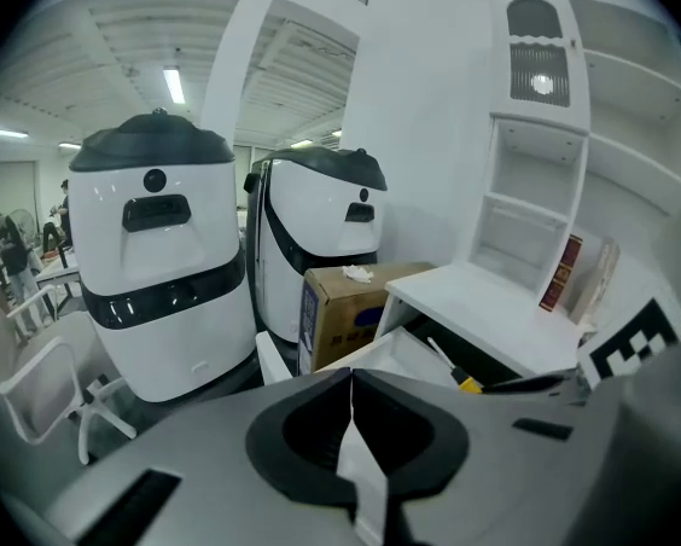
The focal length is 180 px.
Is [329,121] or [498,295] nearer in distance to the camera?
[498,295]

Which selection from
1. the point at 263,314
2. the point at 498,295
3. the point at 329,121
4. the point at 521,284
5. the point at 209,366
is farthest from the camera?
the point at 329,121

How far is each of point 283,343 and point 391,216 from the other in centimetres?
92.8

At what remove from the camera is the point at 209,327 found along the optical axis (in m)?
0.523

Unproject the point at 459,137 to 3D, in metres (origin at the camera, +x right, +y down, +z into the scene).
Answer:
(0.550, -0.650, 0.650)

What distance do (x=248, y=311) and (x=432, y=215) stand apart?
965 mm

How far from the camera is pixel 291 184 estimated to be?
62.7 centimetres

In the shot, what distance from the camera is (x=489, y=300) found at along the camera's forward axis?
0.343 metres

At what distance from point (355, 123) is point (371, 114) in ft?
0.535

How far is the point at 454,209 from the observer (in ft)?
2.459

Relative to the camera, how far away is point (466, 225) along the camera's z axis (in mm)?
510

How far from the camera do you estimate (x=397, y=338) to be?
1.345ft

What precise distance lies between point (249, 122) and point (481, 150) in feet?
16.903

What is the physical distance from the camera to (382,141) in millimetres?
1006

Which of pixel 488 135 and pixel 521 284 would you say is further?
pixel 521 284

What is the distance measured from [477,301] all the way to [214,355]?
82.0 centimetres

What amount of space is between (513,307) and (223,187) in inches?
32.82

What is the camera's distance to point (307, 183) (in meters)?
0.603

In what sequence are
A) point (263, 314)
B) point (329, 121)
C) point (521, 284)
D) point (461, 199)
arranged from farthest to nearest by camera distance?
point (329, 121), point (263, 314), point (461, 199), point (521, 284)

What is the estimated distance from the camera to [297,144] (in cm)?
437.3

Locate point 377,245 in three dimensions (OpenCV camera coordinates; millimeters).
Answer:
(183, -137, 893)

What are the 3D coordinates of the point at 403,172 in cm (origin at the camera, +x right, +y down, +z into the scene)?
(35.4, -57.8, 93.1)
